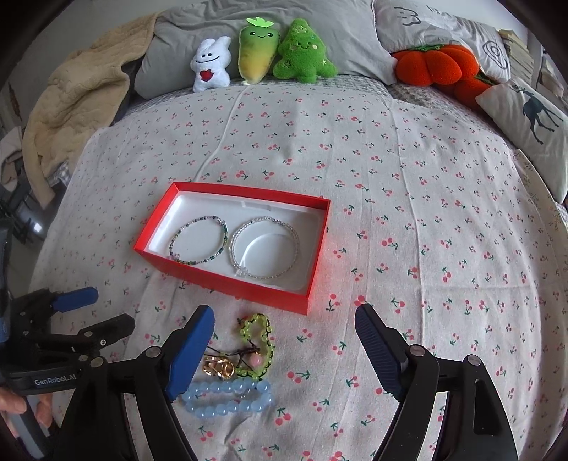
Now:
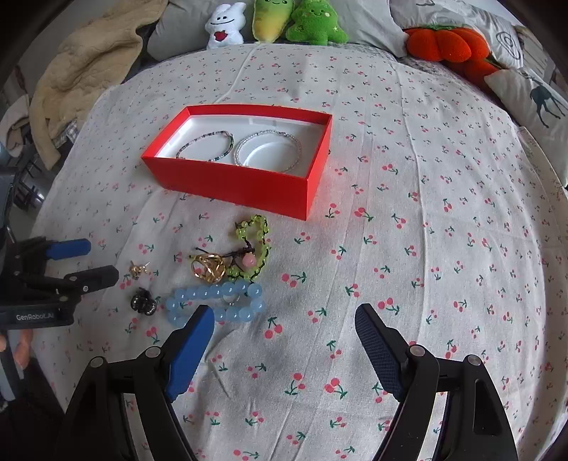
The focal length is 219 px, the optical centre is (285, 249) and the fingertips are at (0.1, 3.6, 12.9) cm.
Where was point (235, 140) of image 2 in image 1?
[229, 230]
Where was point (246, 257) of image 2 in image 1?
[252, 357]
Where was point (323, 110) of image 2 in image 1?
[318, 175]
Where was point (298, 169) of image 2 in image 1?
[297, 269]
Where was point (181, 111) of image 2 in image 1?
[169, 186]
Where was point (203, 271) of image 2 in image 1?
[213, 370]
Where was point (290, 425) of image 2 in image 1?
out of view
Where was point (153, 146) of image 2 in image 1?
[144, 233]
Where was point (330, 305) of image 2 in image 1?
[332, 396]
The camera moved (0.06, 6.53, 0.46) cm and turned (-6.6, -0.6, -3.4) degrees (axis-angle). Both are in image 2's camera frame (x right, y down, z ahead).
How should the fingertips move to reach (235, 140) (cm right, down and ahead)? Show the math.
Match in image 1: (229, 230)
Lens distortion: too large to triangulate
Depth ≈ 20.0 cm
Right of the camera ≈ -5.0 cm
Down from the camera ≈ -11.2 cm
Offset = (right, down, depth) - fingertips = (-5.0, -11.2, 20.0) - (0.1, 3.6, 12.9) = (-5.1, -14.8, 7.1) cm
Is that point where the fingertips would close? no
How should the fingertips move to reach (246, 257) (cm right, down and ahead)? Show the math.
Match in image 1: (252, 357)
Lens distortion: too large to triangulate
Depth ≈ 17.8 cm
Right of the camera = (x - centre x) × depth / focal length = (246 - 285) × 17.8 / 219 = -3.2 cm
Down from the camera = (y - centre y) × depth / focal length = (257 - 249) × 17.8 / 219 = 0.7 cm
Offset = (right, down, depth) - fingertips = (-3.2, 0.7, 17.8) - (0.1, 3.6, 12.9) = (-3.3, -2.9, 4.9) cm
Is that point where the fingertips would close? no
